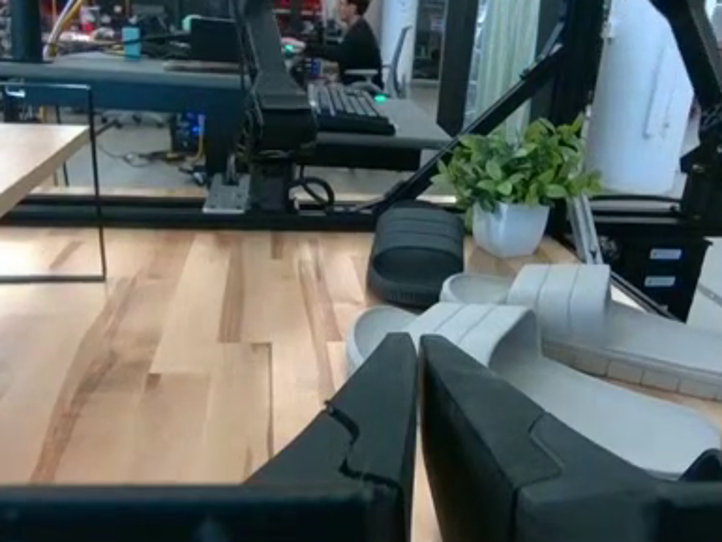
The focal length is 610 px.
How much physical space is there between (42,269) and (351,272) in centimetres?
29.9

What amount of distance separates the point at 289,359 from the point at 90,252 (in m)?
0.286

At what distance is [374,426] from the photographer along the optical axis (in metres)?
0.071

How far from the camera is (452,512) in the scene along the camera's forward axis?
8.0cm

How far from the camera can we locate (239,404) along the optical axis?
41.1cm

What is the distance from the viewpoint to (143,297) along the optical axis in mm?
543

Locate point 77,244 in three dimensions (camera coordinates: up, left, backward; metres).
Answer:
(0.028, 0.298, -0.636)

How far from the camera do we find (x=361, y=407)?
7.6cm

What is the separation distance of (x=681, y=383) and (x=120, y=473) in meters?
0.388

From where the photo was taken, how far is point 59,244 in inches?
24.89

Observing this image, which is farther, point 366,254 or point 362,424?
point 366,254

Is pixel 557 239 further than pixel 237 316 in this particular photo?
Yes

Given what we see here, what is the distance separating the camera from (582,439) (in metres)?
0.067

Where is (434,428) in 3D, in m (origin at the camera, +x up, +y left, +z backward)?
(-0.023, -0.011, -0.089)

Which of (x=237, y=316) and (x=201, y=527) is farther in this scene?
(x=237, y=316)

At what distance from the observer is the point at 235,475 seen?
351 millimetres

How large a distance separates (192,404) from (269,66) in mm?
383
